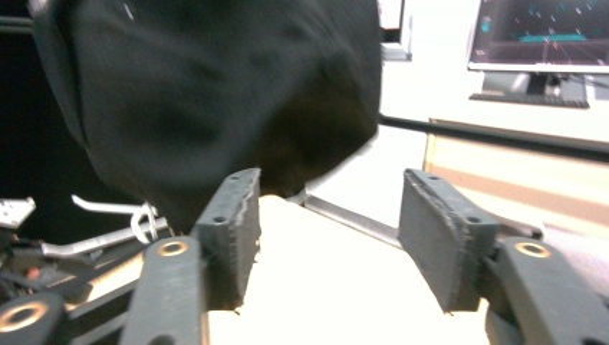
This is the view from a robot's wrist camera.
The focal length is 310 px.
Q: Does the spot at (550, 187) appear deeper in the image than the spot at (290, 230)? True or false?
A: true
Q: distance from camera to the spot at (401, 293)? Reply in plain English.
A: The spot at (401, 293) lies at roughly 47.7 centimetres from the camera.
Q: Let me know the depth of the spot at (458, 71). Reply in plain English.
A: In this image, the depth of the spot at (458, 71) is roughly 180.1 centimetres.
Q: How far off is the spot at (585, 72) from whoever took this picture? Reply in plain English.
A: The spot at (585, 72) has a depth from the camera of 134.3 centimetres.
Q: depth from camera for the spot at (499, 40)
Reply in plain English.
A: The spot at (499, 40) has a depth from the camera of 152.2 centimetres.
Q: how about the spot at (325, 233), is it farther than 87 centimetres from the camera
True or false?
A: false
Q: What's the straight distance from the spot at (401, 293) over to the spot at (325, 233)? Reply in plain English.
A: The vector from the spot at (401, 293) to the spot at (325, 233) has a length of 20.1 centimetres.
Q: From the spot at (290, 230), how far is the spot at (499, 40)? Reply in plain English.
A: The spot at (290, 230) and the spot at (499, 40) sit about 152.4 centimetres from each other.
